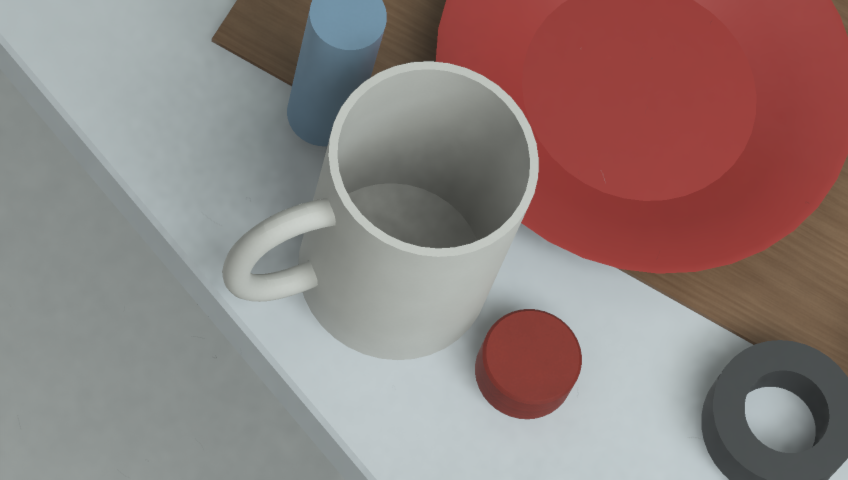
Query: Taking depth into account, what's the distance between the cylinder at (x=528, y=364) and the mug at (x=416, y=188) (mm)? Answer in JSON.
Result: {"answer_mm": 85}
Query: how far is the spot at (x=63, y=297) from the spot at (x=666, y=108) in real life
[mm] Answer in JSON.
Result: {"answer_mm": 924}
Query: The spot at (x=570, y=73) from the spot at (x=92, y=235), distance (mm)? Answer in JSON.
Result: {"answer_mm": 921}
Query: How far does the camera sit from the mug at (x=416, y=188) (mm)? Answer in JSON.
Result: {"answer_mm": 1074}
Query: I need the actual distance from the spot at (x=204, y=221) to the spot at (x=432, y=310), not the on-screen one. [mm] Answer in JSON.
Result: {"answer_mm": 107}
